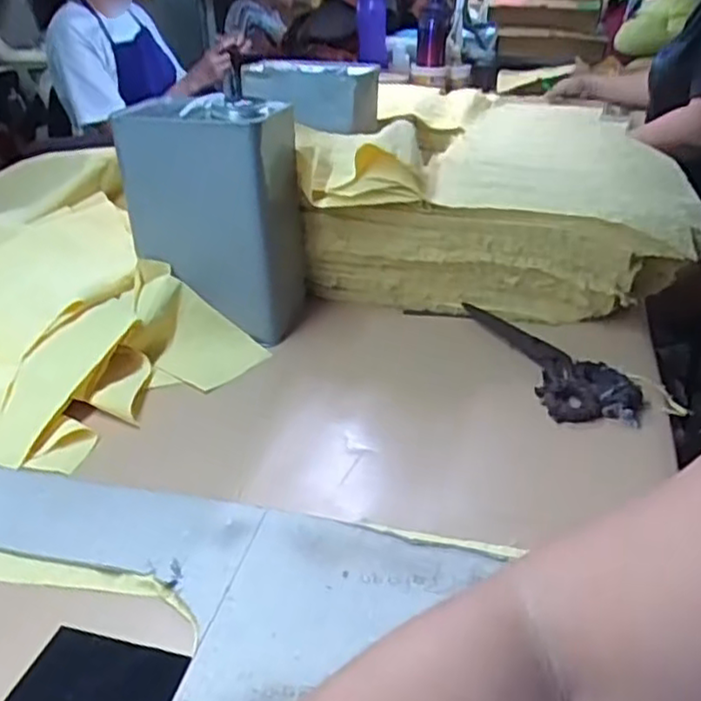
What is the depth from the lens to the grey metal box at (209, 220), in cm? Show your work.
Opposite edges: (258, 101), (258, 342)
Physical size across the view ~ 25.1 cm
Size in pixels = 342 - 101 = 241 px
Focal length ~ 690 px
Distance = focal length * physical size / size in pixels = 690 * 25.1 / 241 = 71.9 cm
